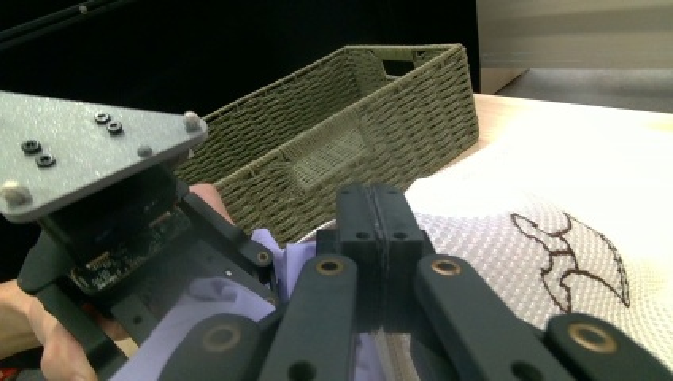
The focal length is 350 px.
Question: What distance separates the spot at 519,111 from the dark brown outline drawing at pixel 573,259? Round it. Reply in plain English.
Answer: The Euclidean distance from the spot at 519,111 to the dark brown outline drawing at pixel 573,259 measures 26 centimeters.

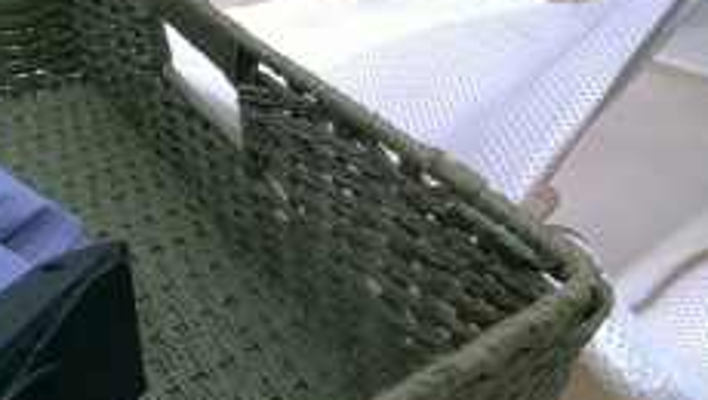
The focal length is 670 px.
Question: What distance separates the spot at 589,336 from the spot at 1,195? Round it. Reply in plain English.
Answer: The Euclidean distance from the spot at 589,336 to the spot at 1,195 measures 18 centimeters.

